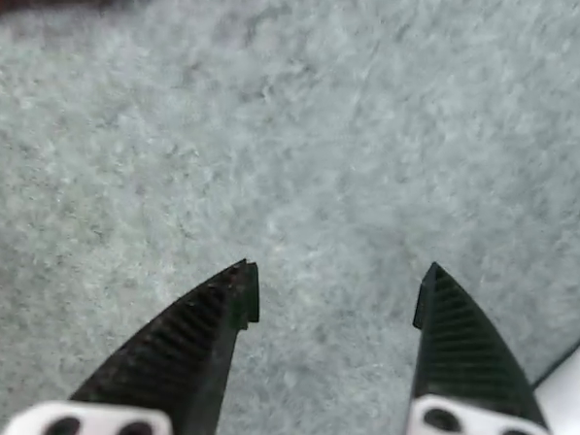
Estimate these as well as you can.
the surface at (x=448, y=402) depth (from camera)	7.9 centimeters
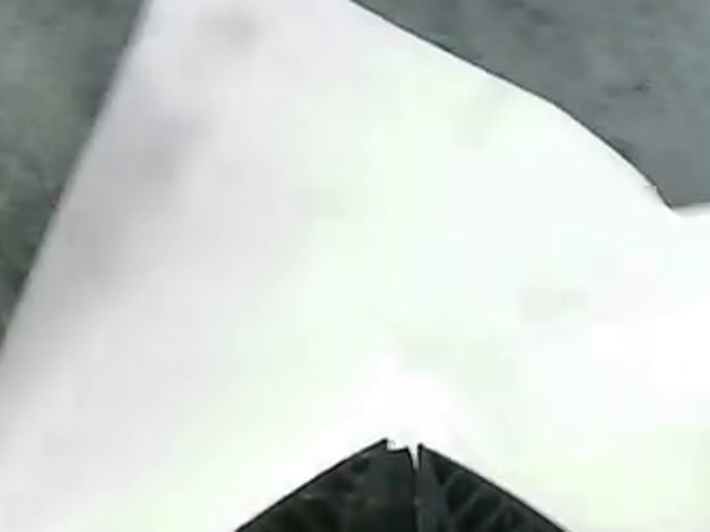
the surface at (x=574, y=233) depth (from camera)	21.1 centimeters
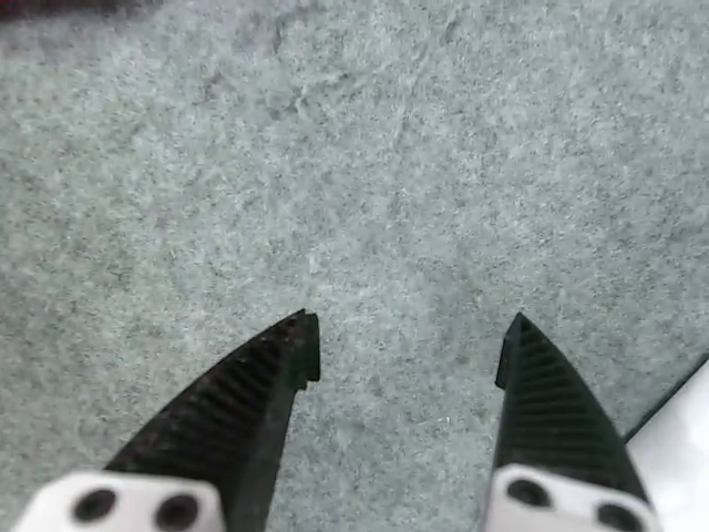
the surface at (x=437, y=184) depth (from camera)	17.8 centimeters
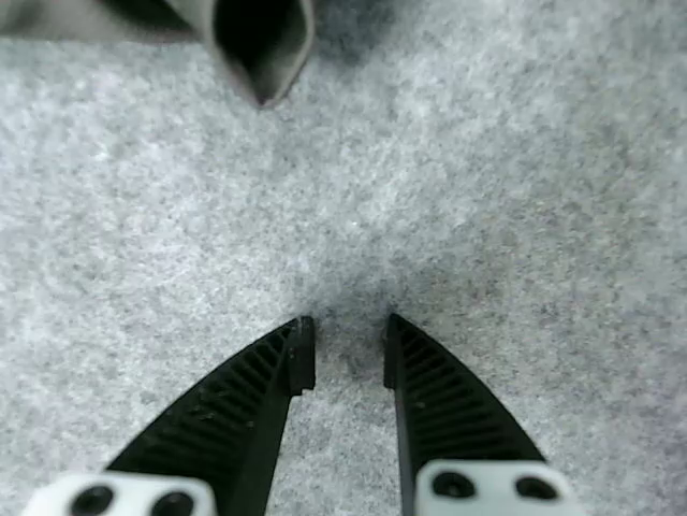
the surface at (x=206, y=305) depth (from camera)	12.1 centimeters
